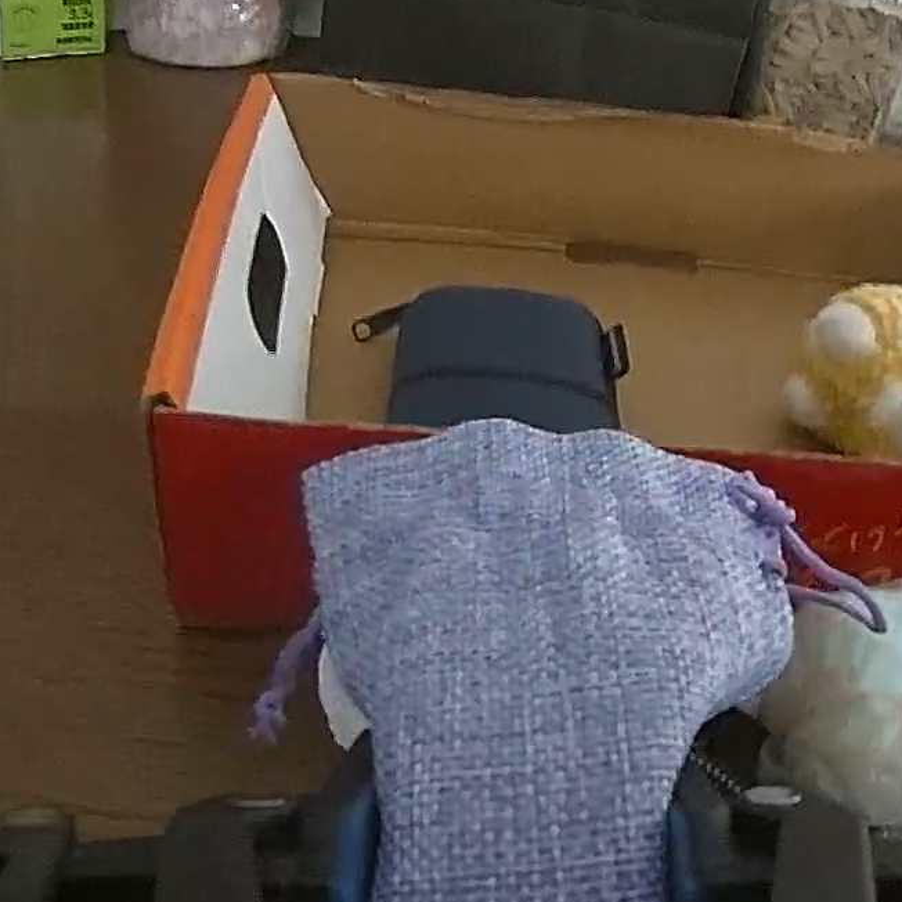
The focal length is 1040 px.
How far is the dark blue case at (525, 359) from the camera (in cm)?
33.6
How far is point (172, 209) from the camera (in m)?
0.436
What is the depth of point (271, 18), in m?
0.593
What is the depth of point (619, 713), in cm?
12.8
